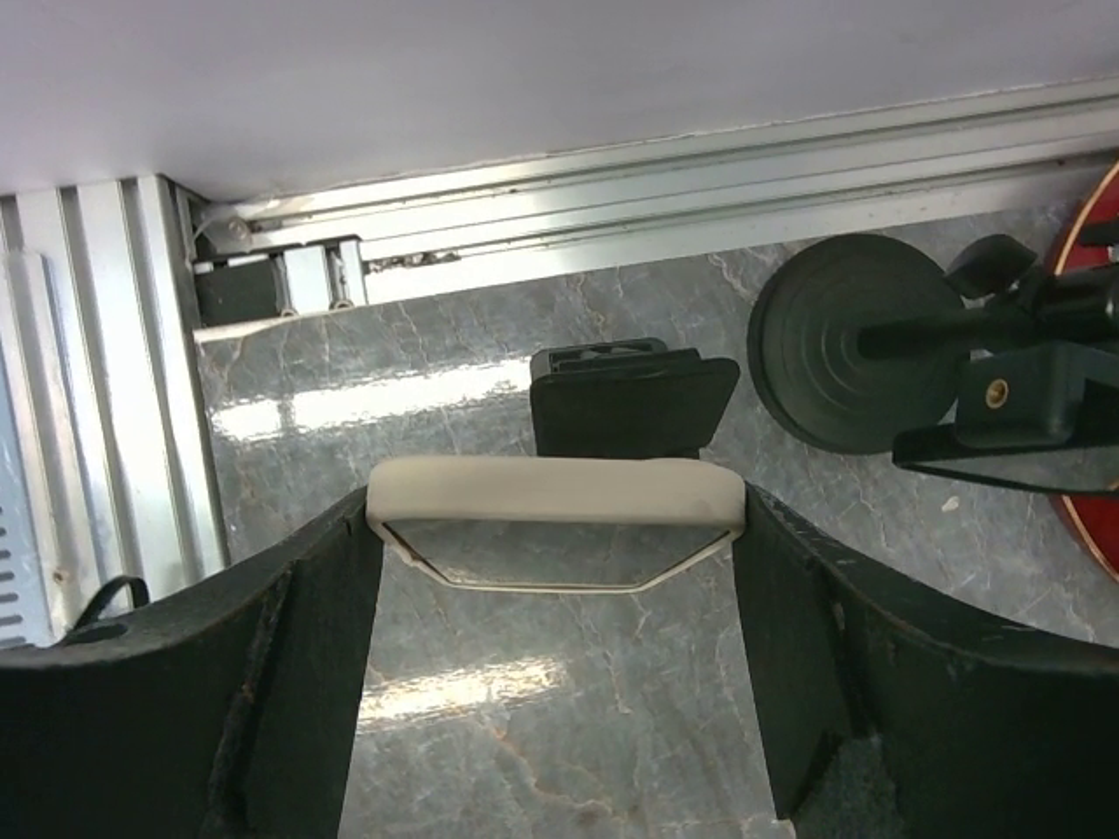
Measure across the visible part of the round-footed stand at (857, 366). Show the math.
Actual span ~ 11.1 cm
Endpoints: (857, 235), (857, 453)
Span in pixels = 453 - 235 = 218 px
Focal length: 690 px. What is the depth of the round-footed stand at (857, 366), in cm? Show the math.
Distance = focal length * actual span / span in pixels = 690 * 11.1 / 218 = 35.1 cm
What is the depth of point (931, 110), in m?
0.387
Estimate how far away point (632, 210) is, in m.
0.376
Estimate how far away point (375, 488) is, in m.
0.127
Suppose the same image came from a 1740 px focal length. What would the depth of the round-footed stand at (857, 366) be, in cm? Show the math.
Distance = focal length * actual span / span in pixels = 1740 * 11.1 / 218 = 88.6 cm
